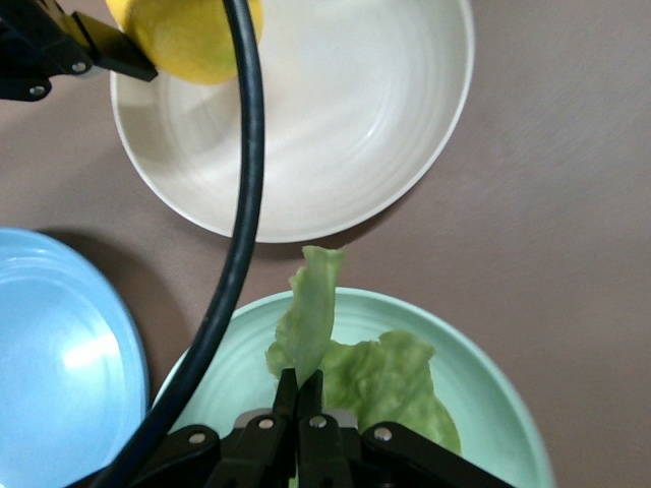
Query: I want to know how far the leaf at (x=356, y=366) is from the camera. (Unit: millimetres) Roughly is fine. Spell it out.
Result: One hundred sixty-six millimetres
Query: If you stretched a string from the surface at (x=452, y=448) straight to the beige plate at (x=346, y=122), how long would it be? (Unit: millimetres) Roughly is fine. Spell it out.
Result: One hundred seventy-three millimetres
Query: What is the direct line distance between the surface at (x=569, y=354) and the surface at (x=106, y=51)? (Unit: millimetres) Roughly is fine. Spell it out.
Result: Two hundred sixty-seven millimetres
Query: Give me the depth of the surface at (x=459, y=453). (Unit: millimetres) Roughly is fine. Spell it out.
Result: One hundred eighty-two millimetres
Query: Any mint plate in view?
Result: Yes
